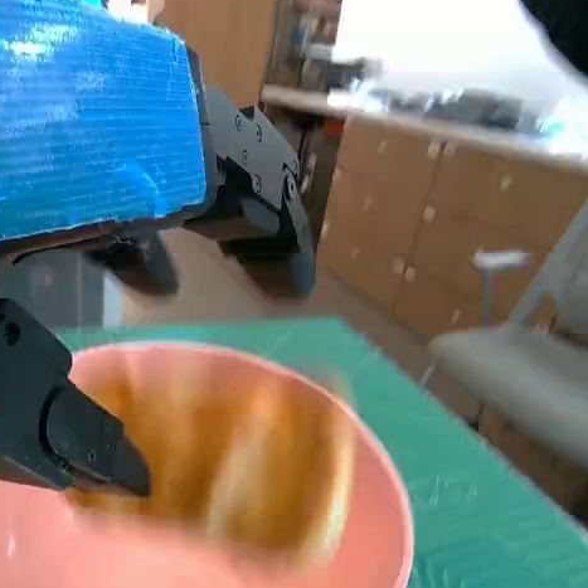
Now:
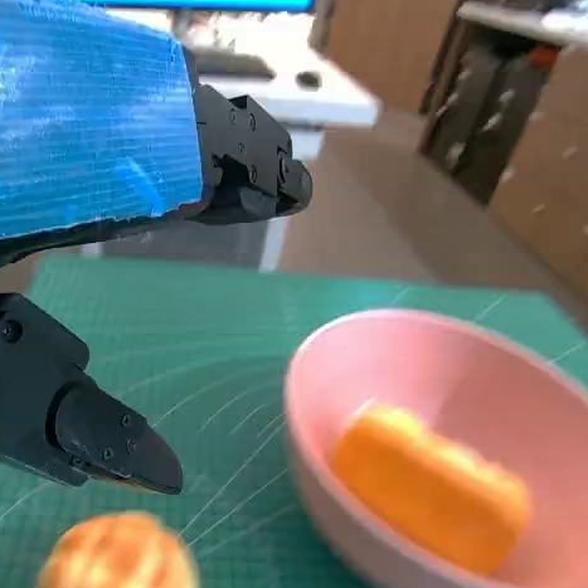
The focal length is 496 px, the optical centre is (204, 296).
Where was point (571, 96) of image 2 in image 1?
[359, 157]
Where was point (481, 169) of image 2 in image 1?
[304, 225]
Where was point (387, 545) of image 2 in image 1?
out of view
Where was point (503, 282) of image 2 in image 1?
hidden
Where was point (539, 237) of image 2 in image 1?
[360, 278]
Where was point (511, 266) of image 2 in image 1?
[343, 307]
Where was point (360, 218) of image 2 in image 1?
[203, 281]
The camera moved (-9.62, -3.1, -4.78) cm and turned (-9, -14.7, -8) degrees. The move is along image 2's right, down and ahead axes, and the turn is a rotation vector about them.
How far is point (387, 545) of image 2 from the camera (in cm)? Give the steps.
Same point in image 1: out of view, so can't triangulate
Depth by eye: about 21.4 cm
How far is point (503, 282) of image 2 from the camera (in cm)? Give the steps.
Same point in image 1: hidden, so can't triangulate
Depth by eye: about 187.1 cm
